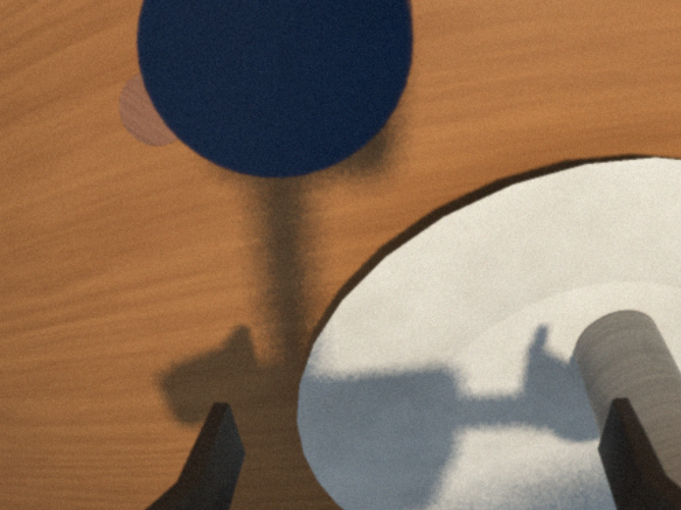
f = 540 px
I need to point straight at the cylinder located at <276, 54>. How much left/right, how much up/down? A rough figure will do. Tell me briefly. You'd go 2 centimeters to the left and 10 centimeters up.
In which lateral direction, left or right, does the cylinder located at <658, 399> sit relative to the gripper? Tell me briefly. It's right for the cylinder located at <658, 399>.
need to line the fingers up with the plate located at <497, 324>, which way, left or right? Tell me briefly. Should be right.
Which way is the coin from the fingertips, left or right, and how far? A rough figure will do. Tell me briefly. Roughly 9 centimeters to the left.
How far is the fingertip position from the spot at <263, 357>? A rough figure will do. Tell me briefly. Something like 10 centimeters.
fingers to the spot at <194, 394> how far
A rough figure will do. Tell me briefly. Estimated at 14 centimeters.
